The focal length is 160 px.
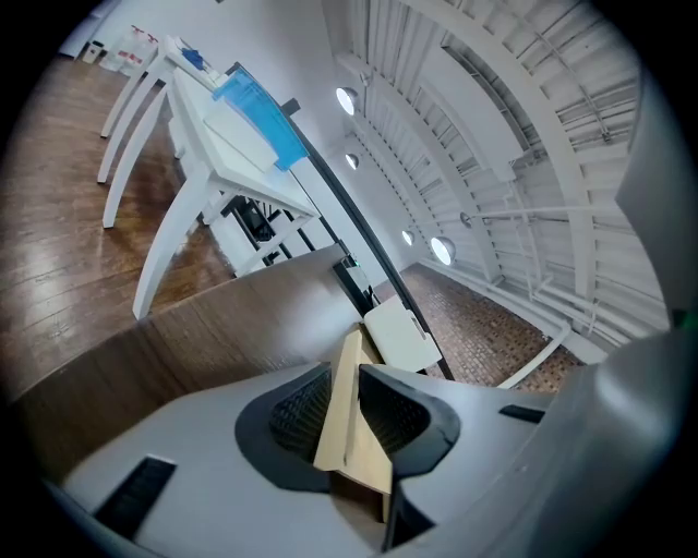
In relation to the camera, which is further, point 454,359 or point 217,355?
point 454,359

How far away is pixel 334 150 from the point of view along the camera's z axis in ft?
15.520

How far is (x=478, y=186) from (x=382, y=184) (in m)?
3.427

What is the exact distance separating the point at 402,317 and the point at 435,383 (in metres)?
0.371

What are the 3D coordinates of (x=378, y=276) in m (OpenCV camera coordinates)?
(1.077, 0.018, 5.884)

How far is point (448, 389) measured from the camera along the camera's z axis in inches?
2.38

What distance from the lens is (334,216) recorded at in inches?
206.58

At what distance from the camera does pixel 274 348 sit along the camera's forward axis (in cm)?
15.9

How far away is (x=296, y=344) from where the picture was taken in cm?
19.3

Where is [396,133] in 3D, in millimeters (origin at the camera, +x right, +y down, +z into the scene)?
(1117, -3374, 3097)

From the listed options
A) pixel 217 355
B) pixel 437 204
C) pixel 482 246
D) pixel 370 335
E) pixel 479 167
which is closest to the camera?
pixel 217 355

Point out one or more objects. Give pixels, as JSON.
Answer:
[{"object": "thin wooden wall", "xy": [351, 431]}]

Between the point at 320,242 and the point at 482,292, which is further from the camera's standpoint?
the point at 320,242

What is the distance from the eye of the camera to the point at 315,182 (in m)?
4.926

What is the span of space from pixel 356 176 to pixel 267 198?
5.490 m

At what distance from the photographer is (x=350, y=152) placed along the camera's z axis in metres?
4.735

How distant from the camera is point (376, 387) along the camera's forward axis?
3.22 inches

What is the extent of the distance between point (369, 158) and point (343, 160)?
87.5 cm
